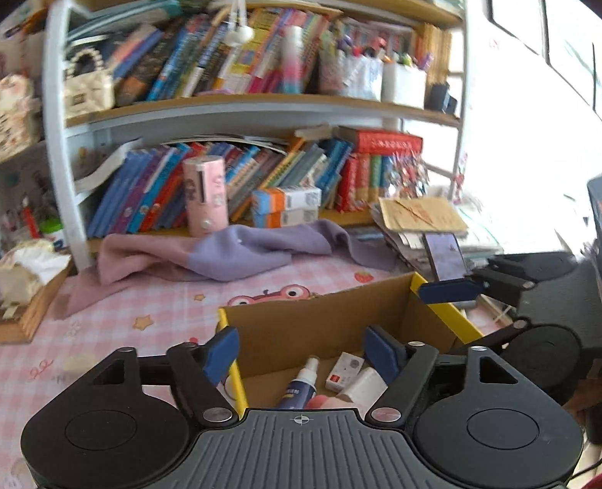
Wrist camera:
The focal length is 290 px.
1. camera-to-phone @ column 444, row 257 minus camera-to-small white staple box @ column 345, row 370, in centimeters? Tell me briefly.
Roughly 16.4cm.
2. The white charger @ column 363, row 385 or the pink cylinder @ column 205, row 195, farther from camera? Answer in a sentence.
That would be the pink cylinder.
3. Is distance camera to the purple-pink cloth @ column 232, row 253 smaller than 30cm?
No
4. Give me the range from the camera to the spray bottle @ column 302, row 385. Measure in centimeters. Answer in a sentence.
The depth is 28.7cm.
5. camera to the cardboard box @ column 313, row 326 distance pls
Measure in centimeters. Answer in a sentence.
That's 32.0cm.
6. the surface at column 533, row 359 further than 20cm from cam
No
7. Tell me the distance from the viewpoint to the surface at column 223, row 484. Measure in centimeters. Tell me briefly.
3.7cm or so.
